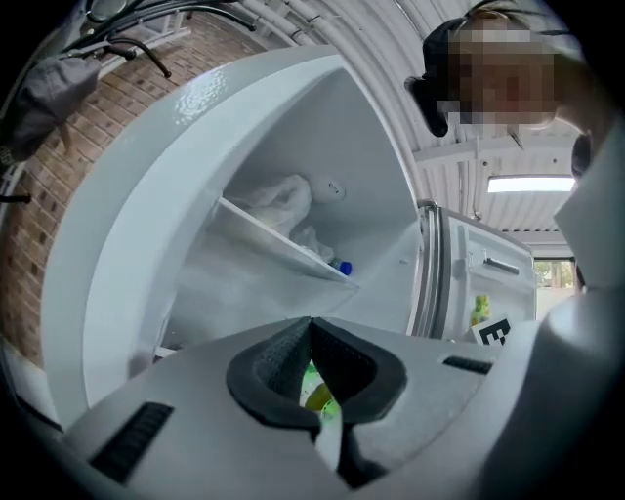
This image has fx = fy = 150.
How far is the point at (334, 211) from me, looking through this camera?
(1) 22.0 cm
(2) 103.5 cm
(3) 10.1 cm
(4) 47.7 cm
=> (4)
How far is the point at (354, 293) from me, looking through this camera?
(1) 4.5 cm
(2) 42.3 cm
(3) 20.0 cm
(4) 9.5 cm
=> (2)
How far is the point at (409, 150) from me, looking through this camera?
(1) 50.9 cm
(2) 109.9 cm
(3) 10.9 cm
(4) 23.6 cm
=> (2)
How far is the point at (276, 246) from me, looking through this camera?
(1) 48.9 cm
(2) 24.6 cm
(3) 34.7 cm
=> (3)
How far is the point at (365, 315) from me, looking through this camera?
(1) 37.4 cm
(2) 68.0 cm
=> (1)
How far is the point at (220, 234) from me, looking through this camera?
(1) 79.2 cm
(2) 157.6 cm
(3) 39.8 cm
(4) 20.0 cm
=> (3)
